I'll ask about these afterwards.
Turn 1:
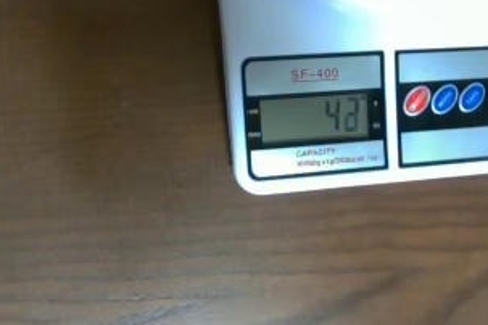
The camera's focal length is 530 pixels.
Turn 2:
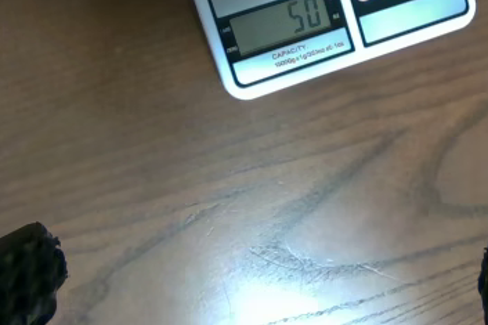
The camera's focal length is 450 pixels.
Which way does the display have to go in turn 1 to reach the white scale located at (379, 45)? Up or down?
up

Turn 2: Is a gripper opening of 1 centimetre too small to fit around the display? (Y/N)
Y.

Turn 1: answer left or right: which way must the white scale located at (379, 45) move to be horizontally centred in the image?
left

